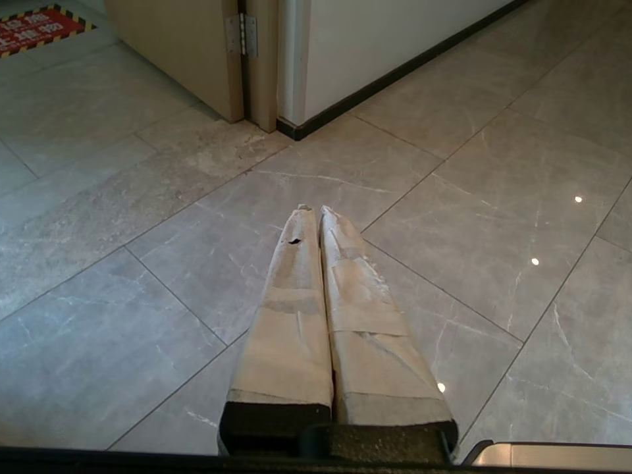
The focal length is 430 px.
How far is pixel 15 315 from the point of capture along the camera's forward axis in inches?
31.77

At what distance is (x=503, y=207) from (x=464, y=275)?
27.6cm

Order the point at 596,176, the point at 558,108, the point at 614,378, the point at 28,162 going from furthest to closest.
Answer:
1. the point at 558,108
2. the point at 596,176
3. the point at 28,162
4. the point at 614,378

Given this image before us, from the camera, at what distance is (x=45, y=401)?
2.292 feet

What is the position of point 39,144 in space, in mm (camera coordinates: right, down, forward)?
(-824, -277, 1202)

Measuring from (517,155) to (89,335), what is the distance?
1.226 meters

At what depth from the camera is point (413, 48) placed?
5.128ft

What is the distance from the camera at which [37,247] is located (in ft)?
3.056

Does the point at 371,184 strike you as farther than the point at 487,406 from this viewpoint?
Yes

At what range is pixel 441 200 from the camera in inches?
44.95

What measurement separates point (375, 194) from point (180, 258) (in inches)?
20.66

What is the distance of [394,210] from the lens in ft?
3.612

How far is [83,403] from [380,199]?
0.810 metres

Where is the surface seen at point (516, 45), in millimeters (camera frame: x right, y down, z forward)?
(819, -787, 1847)

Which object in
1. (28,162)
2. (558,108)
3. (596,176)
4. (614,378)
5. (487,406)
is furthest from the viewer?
(558,108)

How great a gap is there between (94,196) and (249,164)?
420 mm

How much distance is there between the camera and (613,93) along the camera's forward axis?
161.2cm

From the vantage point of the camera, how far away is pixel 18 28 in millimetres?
1753

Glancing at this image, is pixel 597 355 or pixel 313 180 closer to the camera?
pixel 597 355

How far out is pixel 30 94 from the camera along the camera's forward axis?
139.6 cm

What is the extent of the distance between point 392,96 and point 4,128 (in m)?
1.265

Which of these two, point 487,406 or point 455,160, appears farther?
point 455,160

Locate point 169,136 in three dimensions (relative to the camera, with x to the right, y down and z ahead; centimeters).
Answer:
(-44.5, -30.4, 126.2)
